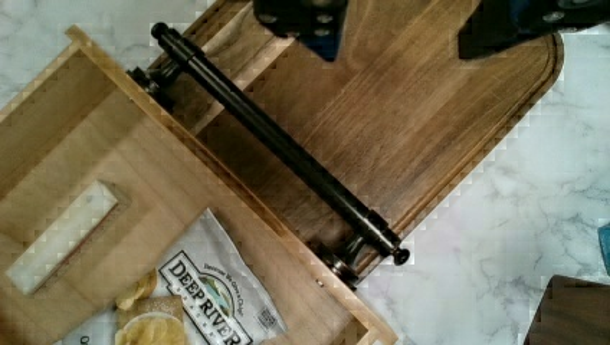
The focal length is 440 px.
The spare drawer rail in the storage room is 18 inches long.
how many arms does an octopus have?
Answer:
Eight arms
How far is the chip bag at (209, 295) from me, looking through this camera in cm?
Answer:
39.2
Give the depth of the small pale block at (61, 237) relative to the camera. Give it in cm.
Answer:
39.9
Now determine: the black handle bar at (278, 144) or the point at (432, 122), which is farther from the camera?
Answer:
point at (432, 122)
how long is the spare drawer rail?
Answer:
18 inches
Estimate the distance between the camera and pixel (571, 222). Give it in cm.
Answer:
44.6
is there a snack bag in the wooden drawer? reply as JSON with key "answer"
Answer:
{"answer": "yes"}
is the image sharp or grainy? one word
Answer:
Grainy
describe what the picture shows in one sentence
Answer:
A gripper hovers over a wooden board on a marble-look surface, next to an open wooden drawer with a black bar handle that holds a Deep River bag and a pale block.
